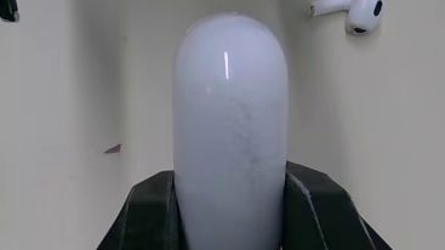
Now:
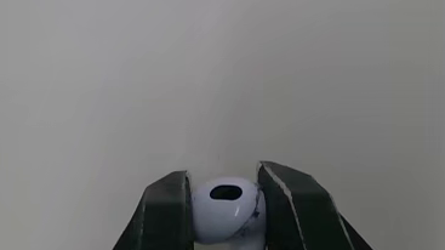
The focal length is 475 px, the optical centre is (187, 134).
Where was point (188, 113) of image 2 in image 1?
out of view
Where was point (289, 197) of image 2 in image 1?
on the gripper
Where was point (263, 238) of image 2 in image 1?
on the gripper
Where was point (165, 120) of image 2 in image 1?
out of view
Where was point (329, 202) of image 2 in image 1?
on the gripper
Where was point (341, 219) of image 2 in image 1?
on the gripper
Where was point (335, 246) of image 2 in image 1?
on the gripper
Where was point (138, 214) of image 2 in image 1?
on the gripper
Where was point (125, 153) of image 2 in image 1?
out of view
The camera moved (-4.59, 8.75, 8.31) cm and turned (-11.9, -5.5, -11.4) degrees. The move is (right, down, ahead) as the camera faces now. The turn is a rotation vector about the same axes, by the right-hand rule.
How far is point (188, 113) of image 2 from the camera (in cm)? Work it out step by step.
Same point in image 1: out of view, so can't triangulate
Depth ≈ 10.1 cm
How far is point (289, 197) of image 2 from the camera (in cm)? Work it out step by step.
Same point in image 1: it moves with the camera, so can't triangulate
Depth ≈ 7.8 cm
